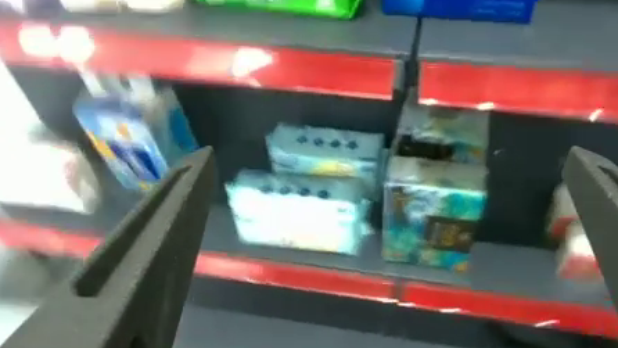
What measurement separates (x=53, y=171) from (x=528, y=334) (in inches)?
39.24

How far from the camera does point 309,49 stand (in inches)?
17.46

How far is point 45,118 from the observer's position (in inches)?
41.64

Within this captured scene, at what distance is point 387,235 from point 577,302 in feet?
0.995

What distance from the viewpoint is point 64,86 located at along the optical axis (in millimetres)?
963

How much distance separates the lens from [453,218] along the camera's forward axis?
609mm

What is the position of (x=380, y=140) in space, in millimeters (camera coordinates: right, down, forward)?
(126, -58, 781)

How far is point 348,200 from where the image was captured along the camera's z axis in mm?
686

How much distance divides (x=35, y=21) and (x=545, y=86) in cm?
53.3

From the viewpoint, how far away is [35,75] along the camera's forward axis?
964 millimetres

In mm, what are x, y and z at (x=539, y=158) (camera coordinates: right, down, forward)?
(424, -28, 790)

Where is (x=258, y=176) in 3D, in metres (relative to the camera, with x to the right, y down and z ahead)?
(-0.079, 0.005, 0.753)

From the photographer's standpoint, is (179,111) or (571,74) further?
(179,111)

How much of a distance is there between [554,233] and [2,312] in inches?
56.43

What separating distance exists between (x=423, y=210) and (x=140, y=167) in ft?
1.623

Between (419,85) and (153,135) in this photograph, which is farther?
(153,135)

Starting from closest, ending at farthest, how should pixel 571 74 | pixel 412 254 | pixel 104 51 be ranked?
1. pixel 571 74
2. pixel 104 51
3. pixel 412 254

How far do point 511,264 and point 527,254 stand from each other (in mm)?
37

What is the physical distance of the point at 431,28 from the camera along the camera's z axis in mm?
459

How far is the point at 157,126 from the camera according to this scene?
30.15 inches

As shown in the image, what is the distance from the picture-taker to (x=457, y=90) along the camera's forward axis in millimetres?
418

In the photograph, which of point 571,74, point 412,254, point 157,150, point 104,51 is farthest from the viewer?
point 157,150
